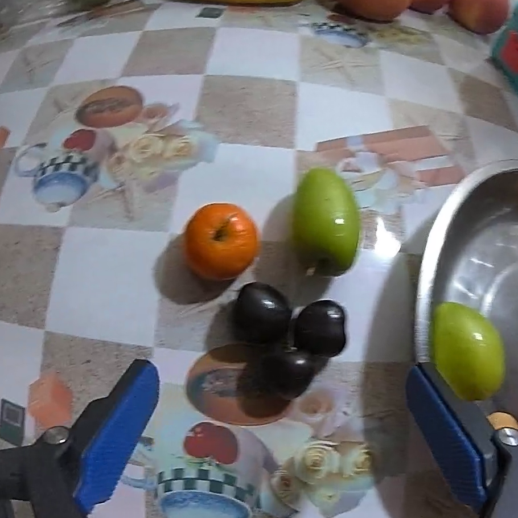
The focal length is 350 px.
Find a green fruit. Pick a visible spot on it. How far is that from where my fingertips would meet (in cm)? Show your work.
Where the fingertips would meet: pixel (278, 357), depth ≈ 13.1 cm
Green fruit: pixel (325, 210), depth ≈ 15.7 cm
Forward = object depth - fingertip depth = 15.7 - 13.1 = 2.6 cm
Right of the fingertips ≈ 2.1 cm
Down from the fingertips ≈ -6.0 cm
Distance = sqrt(forward^2 + right^2 + down^2) = sqrt(2.6^2 + 2.1^2 + (-6.0)^2) = 6.9 cm
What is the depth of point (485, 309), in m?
0.185
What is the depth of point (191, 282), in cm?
17.6
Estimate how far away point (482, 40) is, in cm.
28.6
